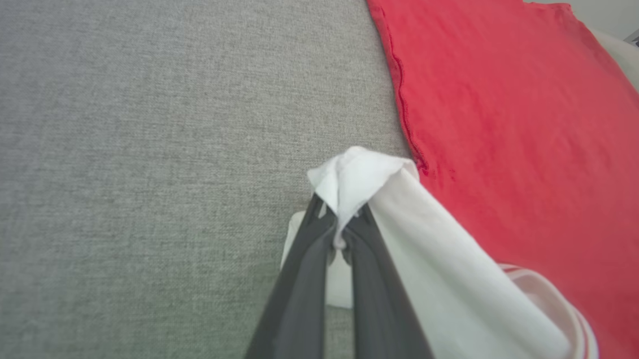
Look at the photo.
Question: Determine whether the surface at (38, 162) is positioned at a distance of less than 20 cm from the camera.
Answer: yes

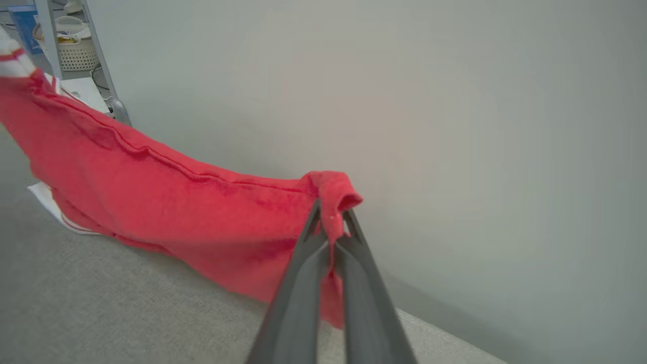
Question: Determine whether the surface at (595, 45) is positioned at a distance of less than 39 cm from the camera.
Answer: yes

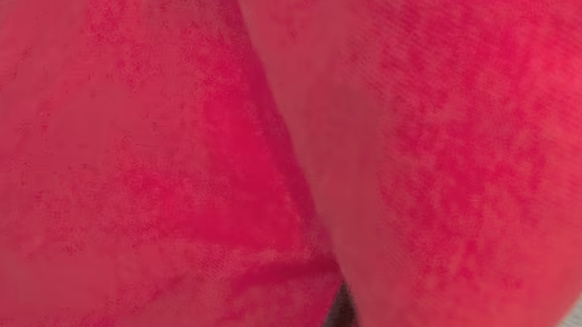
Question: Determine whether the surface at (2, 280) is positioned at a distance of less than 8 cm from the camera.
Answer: no

